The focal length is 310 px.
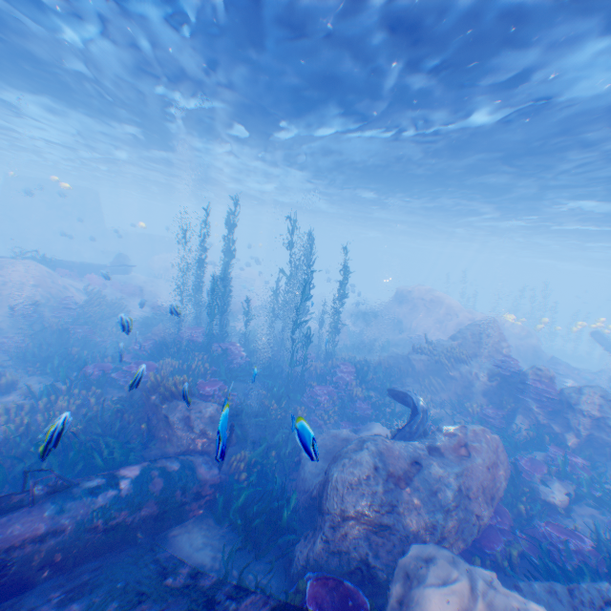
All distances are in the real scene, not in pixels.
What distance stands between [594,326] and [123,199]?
73849mm

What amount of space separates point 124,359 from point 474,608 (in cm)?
1356

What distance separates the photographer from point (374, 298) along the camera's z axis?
173 feet

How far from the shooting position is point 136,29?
10008 millimetres

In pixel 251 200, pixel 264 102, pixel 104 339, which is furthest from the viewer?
pixel 251 200

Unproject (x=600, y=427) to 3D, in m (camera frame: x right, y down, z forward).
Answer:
(10.13, 4.17, 10.48)

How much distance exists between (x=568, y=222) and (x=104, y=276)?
112ft

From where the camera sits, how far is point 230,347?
15078 mm

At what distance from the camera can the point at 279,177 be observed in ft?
84.2

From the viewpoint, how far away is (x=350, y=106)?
12.7 meters

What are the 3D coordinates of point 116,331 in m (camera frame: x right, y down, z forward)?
(-10.84, 1.51, 17.56)

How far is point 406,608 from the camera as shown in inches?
173

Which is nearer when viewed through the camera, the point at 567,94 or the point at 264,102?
the point at 567,94

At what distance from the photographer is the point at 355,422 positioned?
41.9 feet

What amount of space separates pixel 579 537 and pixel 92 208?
50411mm

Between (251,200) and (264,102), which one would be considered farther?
(251,200)

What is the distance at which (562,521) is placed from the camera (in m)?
8.91

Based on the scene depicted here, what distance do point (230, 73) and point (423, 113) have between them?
304 inches

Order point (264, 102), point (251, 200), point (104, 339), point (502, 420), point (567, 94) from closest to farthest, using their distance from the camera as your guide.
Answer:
point (567, 94)
point (502, 420)
point (264, 102)
point (104, 339)
point (251, 200)

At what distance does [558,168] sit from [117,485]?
2168 cm

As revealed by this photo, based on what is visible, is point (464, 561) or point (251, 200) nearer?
point (464, 561)

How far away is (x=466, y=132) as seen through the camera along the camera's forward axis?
43.6ft

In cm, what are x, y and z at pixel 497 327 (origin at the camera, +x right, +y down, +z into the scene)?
(1009, 118, 1603)
